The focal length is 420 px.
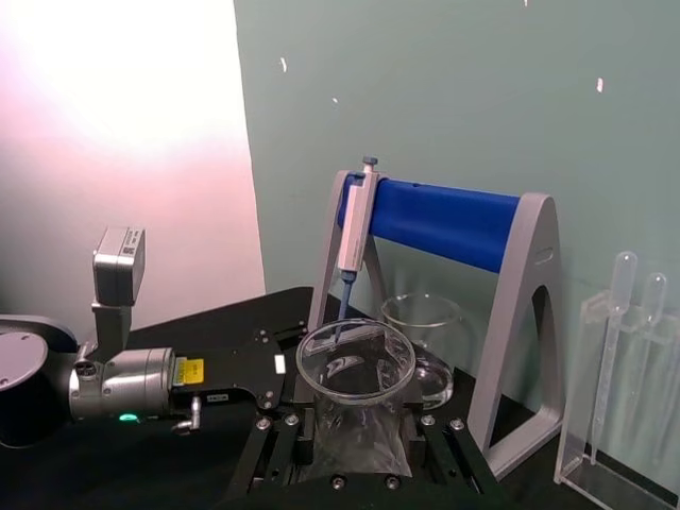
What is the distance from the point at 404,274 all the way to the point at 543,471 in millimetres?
318

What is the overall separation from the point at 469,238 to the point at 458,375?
250mm

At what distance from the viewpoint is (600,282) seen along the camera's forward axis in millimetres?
400

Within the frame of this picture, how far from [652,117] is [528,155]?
0.368 ft

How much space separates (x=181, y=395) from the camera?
0.348m

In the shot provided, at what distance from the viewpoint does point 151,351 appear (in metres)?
0.359

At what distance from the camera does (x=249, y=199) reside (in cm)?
106.8

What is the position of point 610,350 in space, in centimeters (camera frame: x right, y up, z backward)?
(22.8, -7.9, -34.7)

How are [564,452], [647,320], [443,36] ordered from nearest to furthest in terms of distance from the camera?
[647,320], [564,452], [443,36]

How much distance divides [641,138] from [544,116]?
90 millimetres

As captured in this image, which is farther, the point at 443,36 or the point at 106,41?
the point at 106,41

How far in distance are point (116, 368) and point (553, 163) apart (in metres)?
0.440

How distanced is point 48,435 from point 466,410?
42.5 centimetres

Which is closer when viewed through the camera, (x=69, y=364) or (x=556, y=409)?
(x=69, y=364)

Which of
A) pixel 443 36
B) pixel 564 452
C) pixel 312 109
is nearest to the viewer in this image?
pixel 564 452

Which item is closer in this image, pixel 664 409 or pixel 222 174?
pixel 664 409

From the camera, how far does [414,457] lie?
5.75 inches

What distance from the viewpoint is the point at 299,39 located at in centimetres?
74.4

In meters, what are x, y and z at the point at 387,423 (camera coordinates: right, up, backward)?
(0.018, -0.060, -0.150)

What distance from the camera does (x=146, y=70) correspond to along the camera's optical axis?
882mm

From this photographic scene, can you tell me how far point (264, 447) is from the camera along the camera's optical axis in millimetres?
139

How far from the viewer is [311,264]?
896mm

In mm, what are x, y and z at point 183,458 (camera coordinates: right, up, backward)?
(-164, -216, -441)
